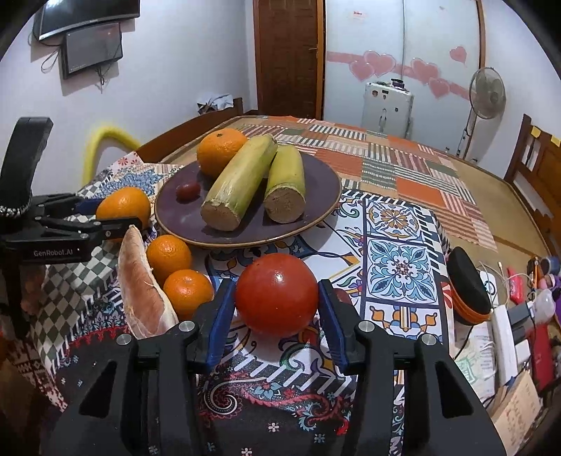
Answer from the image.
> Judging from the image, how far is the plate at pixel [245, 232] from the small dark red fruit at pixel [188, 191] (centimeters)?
Estimated: 8.9 cm.
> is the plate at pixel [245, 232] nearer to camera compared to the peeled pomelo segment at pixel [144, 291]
No.
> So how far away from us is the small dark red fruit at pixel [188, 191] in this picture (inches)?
Close to 8.5 in.
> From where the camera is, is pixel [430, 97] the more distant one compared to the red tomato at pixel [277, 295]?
Yes.
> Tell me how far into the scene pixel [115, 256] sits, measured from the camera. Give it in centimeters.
That's 17.6 cm.
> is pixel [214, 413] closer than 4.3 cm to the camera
No.
